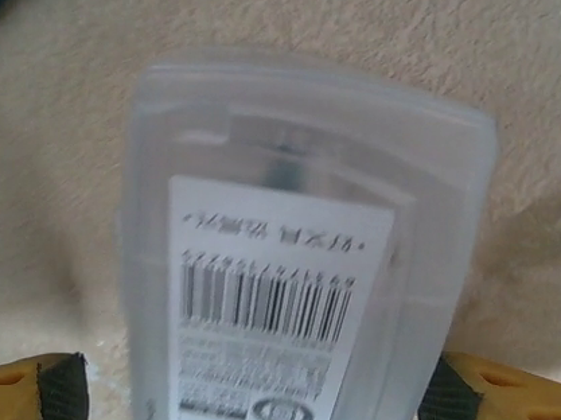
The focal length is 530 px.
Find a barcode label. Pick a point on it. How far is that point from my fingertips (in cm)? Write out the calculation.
Where the fingertips would meet: pixel (252, 377), depth ≈ 9.4 cm
Barcode label: pixel (295, 276), depth ≈ 6.8 cm
Ahead = object depth - fingertip depth = 6.8 - 9.4 = -2.6 cm
Right of the fingertips ≈ 0.5 cm
Down from the fingertips ≈ -2.2 cm
Total distance = √(ahead² + right² + down²) = √((-2.6)² + 0.5² + (-2.2)²) = 3.4 cm
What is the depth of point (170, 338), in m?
0.075
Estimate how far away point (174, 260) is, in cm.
7.0
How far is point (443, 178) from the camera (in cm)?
6.7
